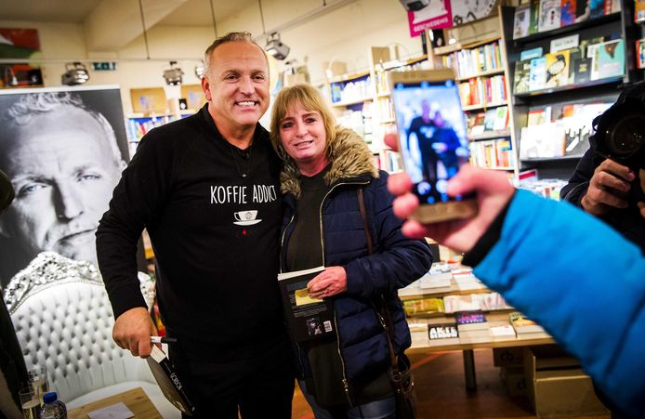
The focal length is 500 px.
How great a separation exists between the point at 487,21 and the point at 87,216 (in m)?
4.50

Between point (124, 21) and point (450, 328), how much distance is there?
726cm

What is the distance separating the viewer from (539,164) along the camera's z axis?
4.89m

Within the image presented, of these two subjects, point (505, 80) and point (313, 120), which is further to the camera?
point (505, 80)

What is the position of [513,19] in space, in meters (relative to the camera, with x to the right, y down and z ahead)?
(1.82, -1.80, 4.72)

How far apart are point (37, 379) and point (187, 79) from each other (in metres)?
9.24

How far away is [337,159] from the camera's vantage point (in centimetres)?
169

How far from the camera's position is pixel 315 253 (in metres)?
1.63

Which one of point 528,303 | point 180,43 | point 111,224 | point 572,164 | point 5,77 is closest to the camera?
point 528,303

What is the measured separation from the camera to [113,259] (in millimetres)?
1585

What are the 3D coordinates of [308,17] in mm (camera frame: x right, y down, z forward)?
(-213, -2844, 7344)

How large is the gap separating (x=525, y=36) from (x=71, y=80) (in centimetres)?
629

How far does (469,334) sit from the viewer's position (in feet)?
9.55

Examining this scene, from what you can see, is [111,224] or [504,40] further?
[504,40]

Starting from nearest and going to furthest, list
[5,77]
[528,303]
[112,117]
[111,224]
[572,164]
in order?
[528,303], [111,224], [112,117], [572,164], [5,77]

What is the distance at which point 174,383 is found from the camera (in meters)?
1.39

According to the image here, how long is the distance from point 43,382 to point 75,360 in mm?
1144

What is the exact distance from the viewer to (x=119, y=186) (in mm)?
1664

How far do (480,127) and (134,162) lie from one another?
4232 millimetres

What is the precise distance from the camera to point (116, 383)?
297cm

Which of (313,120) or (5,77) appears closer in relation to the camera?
(313,120)

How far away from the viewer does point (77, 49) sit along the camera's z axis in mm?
9297

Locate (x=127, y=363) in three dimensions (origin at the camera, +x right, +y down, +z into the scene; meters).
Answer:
(-1.17, 0.93, 2.98)
